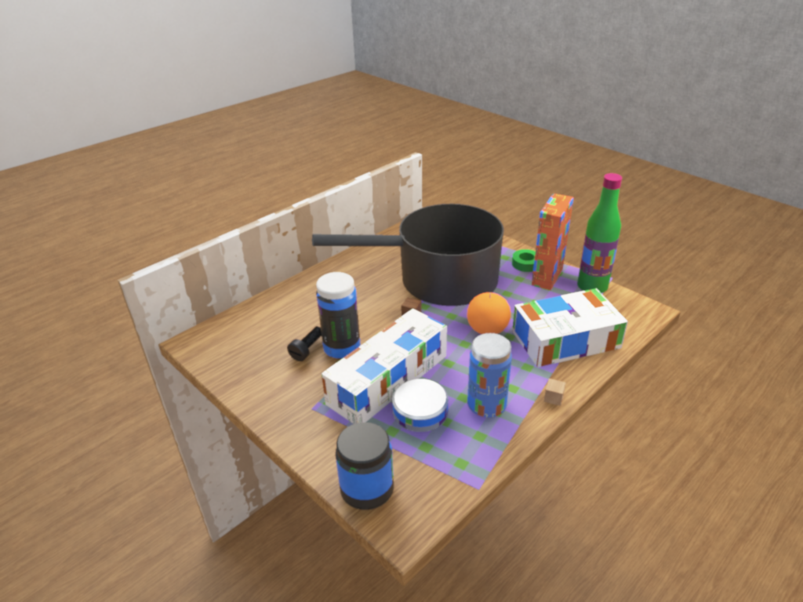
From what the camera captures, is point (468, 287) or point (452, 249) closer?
point (468, 287)

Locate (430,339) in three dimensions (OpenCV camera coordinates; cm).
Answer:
(4.7, 6.1, 101.0)

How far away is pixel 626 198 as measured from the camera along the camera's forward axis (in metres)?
2.936

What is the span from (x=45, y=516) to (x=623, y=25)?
3.121m

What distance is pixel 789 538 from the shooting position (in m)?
1.509

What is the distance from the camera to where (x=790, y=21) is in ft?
8.349

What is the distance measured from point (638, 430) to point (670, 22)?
81.47 inches

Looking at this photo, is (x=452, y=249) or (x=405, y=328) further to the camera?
(x=452, y=249)

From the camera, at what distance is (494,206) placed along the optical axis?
9.536 feet

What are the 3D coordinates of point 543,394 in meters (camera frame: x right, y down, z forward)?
(0.227, 0.149, 0.996)

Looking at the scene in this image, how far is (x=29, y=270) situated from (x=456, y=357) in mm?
2217

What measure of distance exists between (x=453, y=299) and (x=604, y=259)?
0.947ft

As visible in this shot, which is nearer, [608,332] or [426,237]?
[608,332]

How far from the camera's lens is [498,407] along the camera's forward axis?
942mm

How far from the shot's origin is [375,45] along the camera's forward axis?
4435mm

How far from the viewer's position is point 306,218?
4.323 feet

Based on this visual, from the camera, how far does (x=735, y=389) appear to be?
1.916 m
